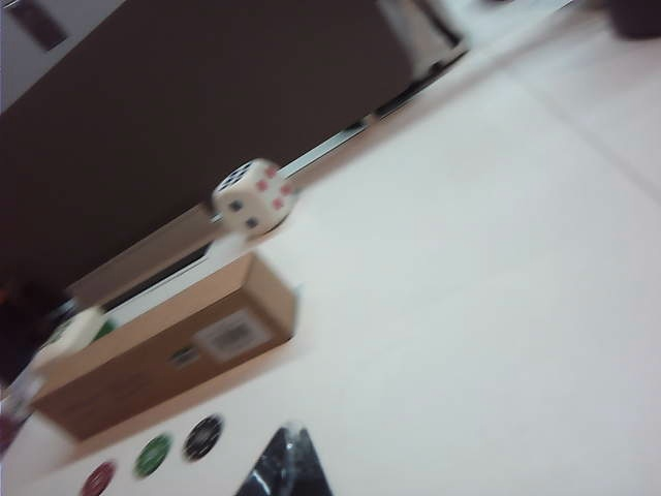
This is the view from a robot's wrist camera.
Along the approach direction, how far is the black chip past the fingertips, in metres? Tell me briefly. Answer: Approximately 0.177 m.
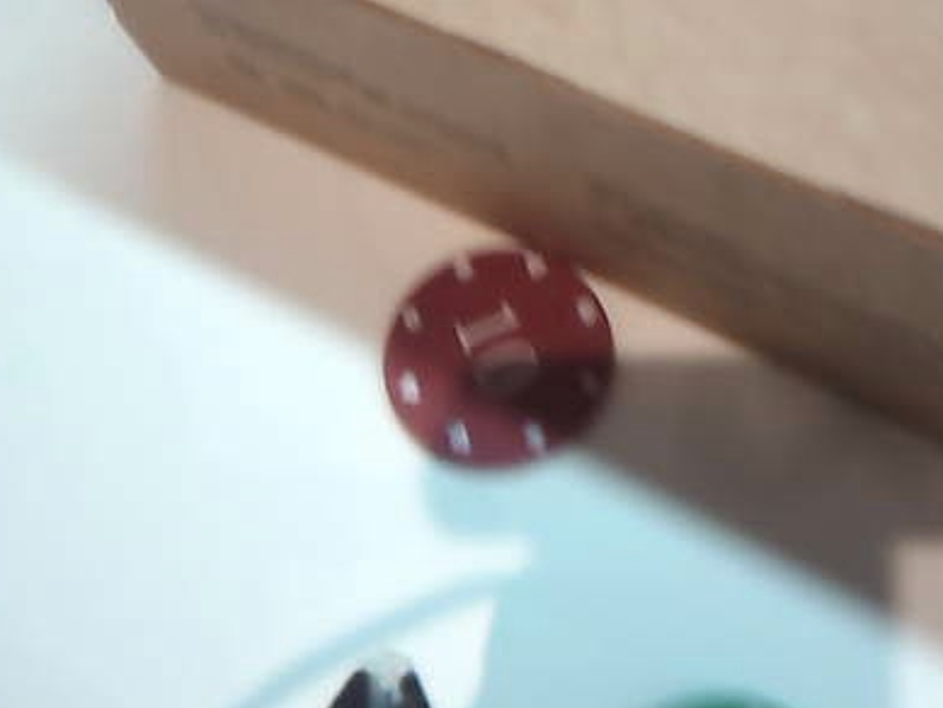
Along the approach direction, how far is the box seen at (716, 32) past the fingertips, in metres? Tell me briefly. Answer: Approximately 0.057 m.
